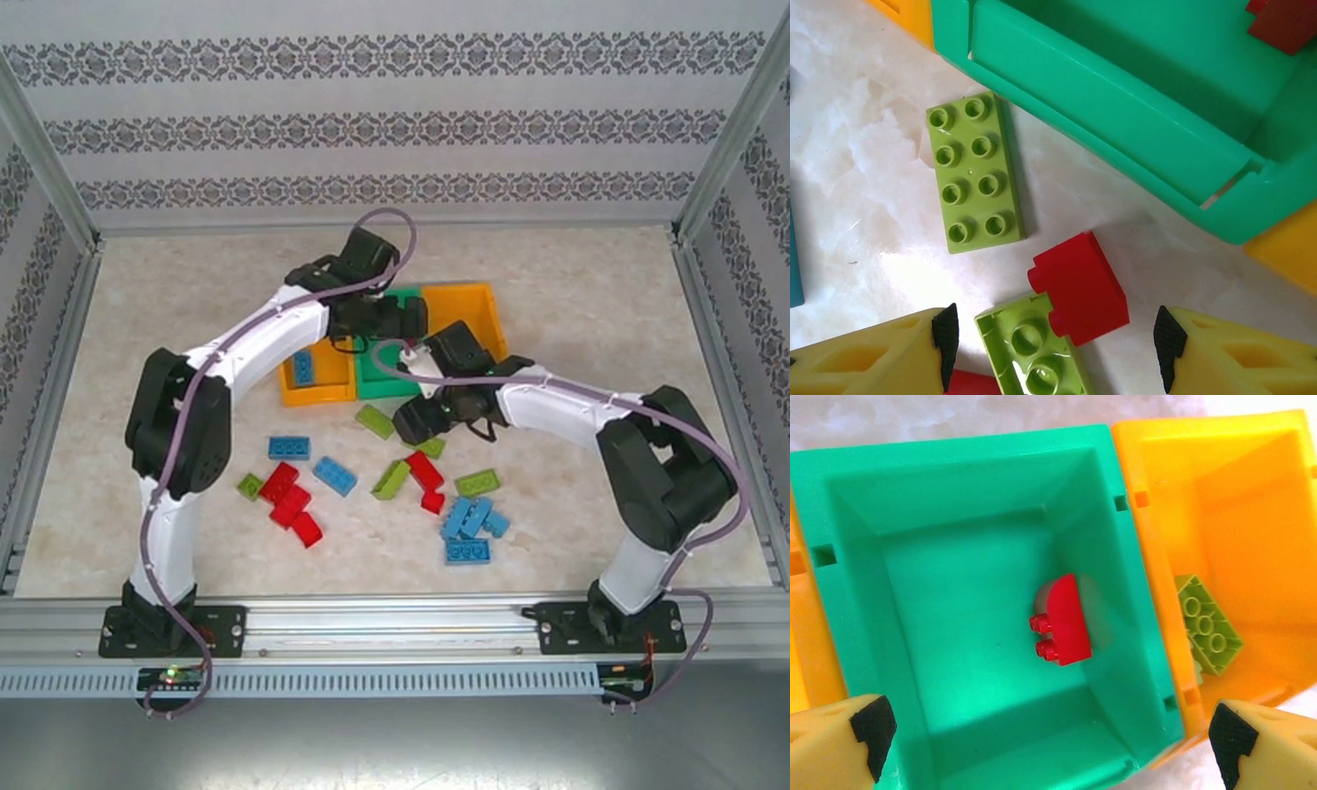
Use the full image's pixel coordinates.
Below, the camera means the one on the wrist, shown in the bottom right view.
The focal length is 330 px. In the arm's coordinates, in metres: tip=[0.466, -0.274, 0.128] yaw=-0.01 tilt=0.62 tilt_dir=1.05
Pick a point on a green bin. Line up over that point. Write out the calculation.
Green bin: pixel (955, 494)
Where the gripper would land: (991, 664)
Error right in the picture ≈ -0.026 m
Error up in the picture ≈ 0.085 m
Picture right, in the arm's axes = (cos(yaw), sin(yaw)) = (cos(-0.01), sin(-0.01)) = (1.000, -0.010)
Picture up, in the arm's axes = (-sin(yaw), cos(yaw)) = (0.010, 1.000)
Move = error right × picture right + error up × picture up = -0.026 × (1.000, -0.010) + 0.085 × (0.010, 1.000) = (-0.025, 0.085) m
New position = tip + move = (0.466, -0.274) + (-0.025, 0.085) = (0.441, -0.189) m
Length of the move = √((-0.025)² + 0.085²) = 0.089 m
Lined up before the move (within 0.02 m)? 0.089 ≥ 0.02, so no
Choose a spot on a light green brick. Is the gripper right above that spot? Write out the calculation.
Light green brick: pixel (1205, 625)
Where the gripper would land: (991, 664)
Error right in the picture ≈ 0.140 m
Error up in the picture ≈ 0.023 m
Picture right, in the arm's axes = (cos(yaw), sin(yaw)) = (cos(-0.01), sin(-0.01)) = (1.000, -0.010)
Picture up, in the arm's axes = (-sin(yaw), cos(yaw)) = (0.010, 1.000)
Move = error right × picture right + error up × picture up = 0.140 × (1.000, -0.010) + 0.023 × (0.010, 1.000) = (0.140, 0.022) m
New position = tip + move = (0.466, -0.274) + (0.140, 0.022) = (0.606, -0.252) m
Length of the move = √(0.140² + 0.022²) = 0.142 m
Lined up (within 0.02 m)? 0.142 ≥ 0.02, so no
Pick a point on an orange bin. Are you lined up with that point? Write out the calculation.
Orange bin: pixel (1251, 502)
Where the gripper would land: (991, 664)
Error right in the picture ≈ 0.155 m
Error up in the picture ≈ 0.103 m
Picture right, in the arm's axes = (cos(yaw), sin(yaw)) = (cos(-0.01), sin(-0.01)) = (1.000, -0.010)
Picture up, in the arm's axes = (-sin(yaw), cos(yaw)) = (0.010, 1.000)
Move = error right × picture right + error up × picture up = 0.155 × (1.000, -0.010) + 0.103 × (0.010, 1.000) = (0.156, 0.101) m
New position = tip + move = (0.466, -0.274) + (0.156, 0.101) = (0.622, -0.173) m
Length of the move = √(0.156² + 0.101²) = 0.186 m
Lined up (within 0.02 m)? 0.186 ≥ 0.02, so no
